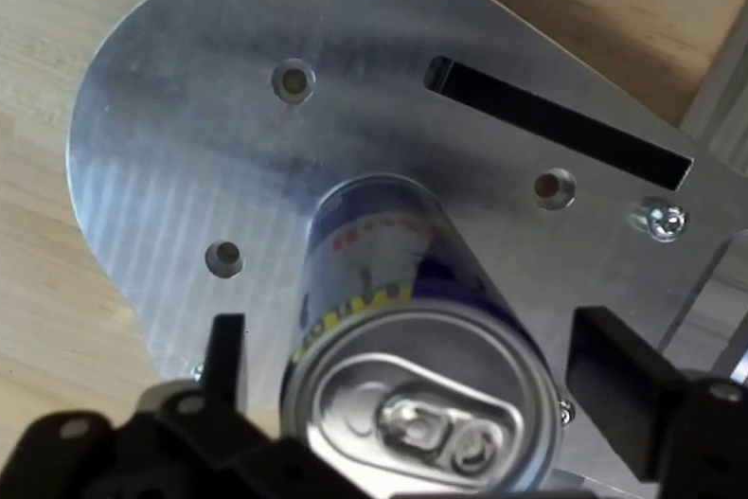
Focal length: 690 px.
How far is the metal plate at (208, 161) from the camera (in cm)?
24.7
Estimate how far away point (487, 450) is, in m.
0.137
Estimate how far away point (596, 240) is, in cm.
25.2
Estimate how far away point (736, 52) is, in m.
0.920
